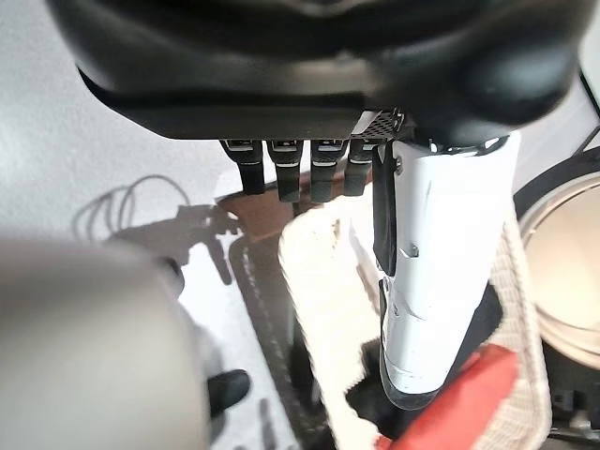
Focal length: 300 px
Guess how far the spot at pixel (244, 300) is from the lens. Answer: 59.2 centimetres
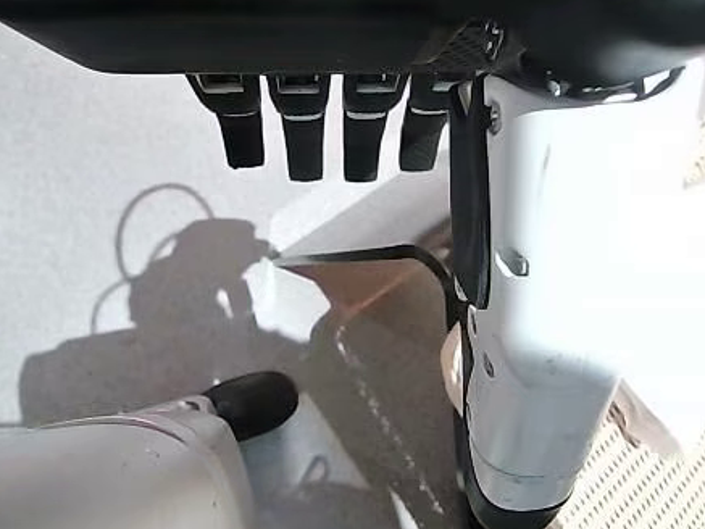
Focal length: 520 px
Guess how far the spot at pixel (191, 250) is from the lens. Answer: 56.5 centimetres
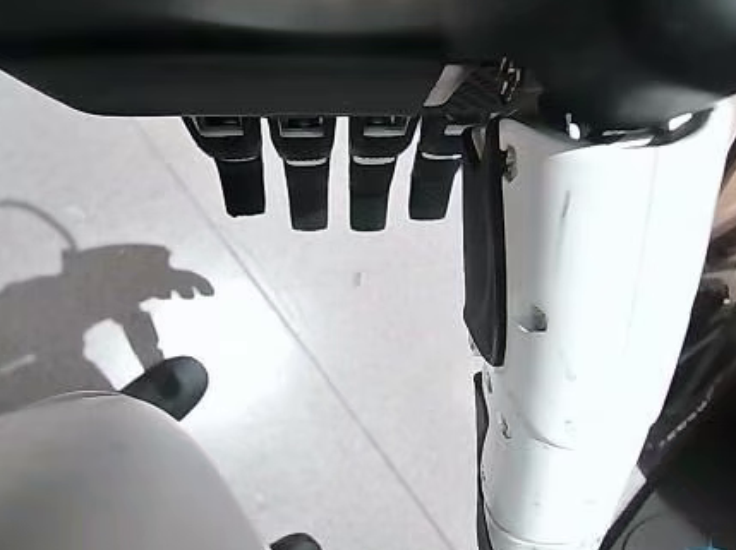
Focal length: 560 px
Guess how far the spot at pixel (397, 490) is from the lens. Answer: 68.3 centimetres
